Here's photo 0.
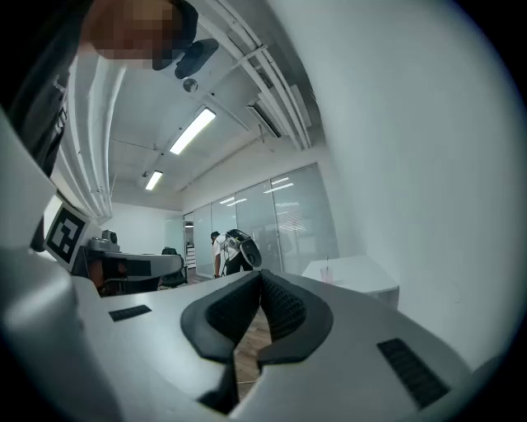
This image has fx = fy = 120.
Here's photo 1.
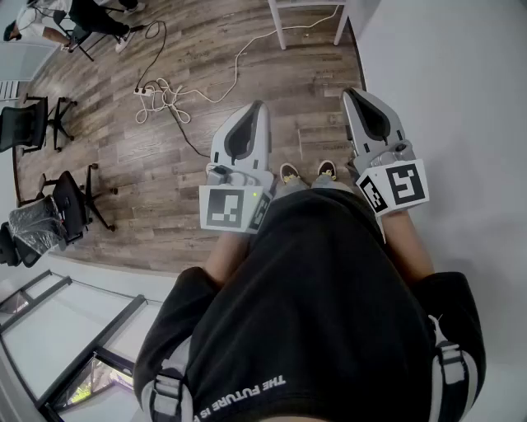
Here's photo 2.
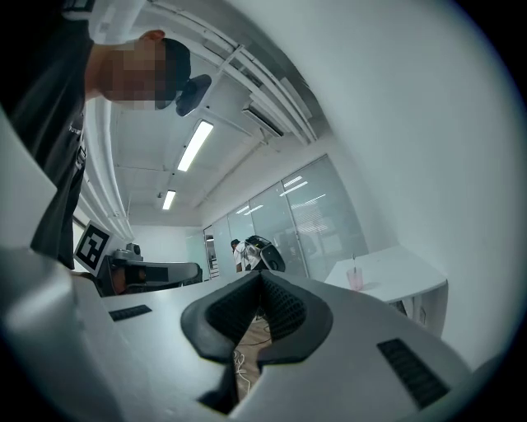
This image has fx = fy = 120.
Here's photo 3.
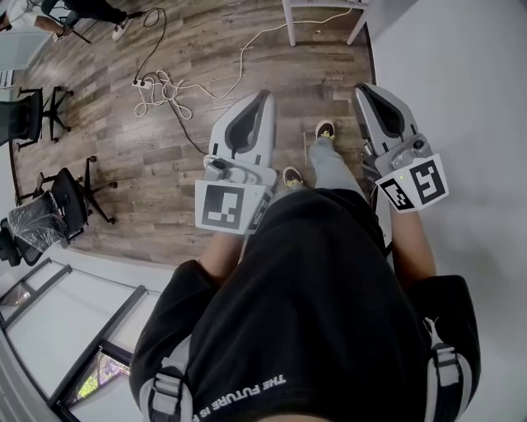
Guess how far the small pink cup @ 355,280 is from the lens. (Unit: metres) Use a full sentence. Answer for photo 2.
Relative to the camera, the small pink cup @ 355,280 sits at a depth of 0.47 m.
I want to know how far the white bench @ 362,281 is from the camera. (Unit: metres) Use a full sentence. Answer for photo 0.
The z-distance from the camera to the white bench @ 362,281 is 0.57 m.
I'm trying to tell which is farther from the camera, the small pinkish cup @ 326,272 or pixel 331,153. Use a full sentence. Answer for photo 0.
Seen from the camera, of the small pinkish cup @ 326,272 and pixel 331,153 the further one is pixel 331,153.
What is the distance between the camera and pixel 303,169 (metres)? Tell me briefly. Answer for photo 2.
Pixel 303,169 sits 2.33 m from the camera.
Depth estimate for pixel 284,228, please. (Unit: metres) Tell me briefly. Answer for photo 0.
The distance between the lens and pixel 284,228 is 2.48 m.
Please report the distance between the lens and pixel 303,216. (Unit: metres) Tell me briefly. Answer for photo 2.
The distance from the camera to pixel 303,216 is 2.28 m.
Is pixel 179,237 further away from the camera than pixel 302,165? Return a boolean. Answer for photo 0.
True
